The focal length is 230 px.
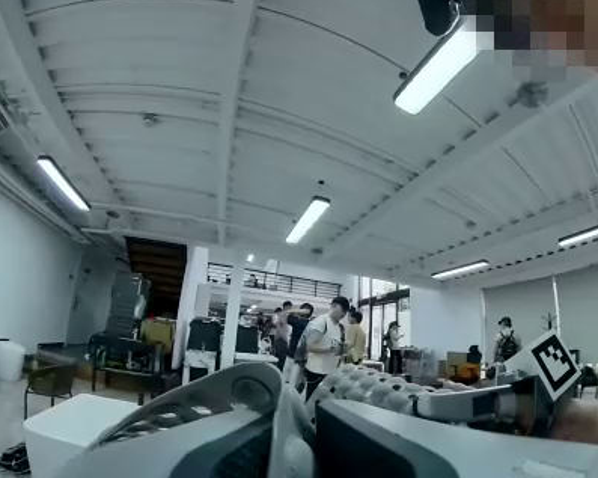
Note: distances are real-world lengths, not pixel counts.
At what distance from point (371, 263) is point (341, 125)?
3.63 metres

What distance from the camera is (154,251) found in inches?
166.37

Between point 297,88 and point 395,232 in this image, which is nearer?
point 297,88

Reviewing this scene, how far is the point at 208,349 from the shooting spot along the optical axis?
343.2 centimetres

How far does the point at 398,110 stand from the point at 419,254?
10.548 ft

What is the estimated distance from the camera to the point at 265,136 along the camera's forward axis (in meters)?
2.11

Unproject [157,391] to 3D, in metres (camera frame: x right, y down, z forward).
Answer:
(-2.215, 2.220, 2.630)

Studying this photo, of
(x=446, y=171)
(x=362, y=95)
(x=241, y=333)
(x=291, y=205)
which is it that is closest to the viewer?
(x=362, y=95)

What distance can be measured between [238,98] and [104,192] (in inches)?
92.75

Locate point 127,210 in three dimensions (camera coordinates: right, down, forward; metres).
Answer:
(-2.845, -0.597, 3.362)

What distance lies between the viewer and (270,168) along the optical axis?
2.51 metres

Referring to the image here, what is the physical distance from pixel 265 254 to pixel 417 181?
9.528 feet

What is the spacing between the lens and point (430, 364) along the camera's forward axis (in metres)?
4.88

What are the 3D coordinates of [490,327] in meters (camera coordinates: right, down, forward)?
(4.467, 1.830, 4.059)

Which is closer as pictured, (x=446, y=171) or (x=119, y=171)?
(x=446, y=171)

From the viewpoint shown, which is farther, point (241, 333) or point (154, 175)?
point (241, 333)

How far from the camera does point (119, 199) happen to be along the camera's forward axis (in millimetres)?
3059

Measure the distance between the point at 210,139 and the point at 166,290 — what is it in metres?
4.03

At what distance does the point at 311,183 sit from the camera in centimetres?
268.3

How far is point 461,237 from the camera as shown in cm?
331.4

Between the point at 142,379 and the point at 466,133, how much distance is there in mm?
5228

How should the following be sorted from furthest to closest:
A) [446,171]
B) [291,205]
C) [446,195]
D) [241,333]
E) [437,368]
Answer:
[437,368], [241,333], [291,205], [446,195], [446,171]

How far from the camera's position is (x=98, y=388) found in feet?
7.59
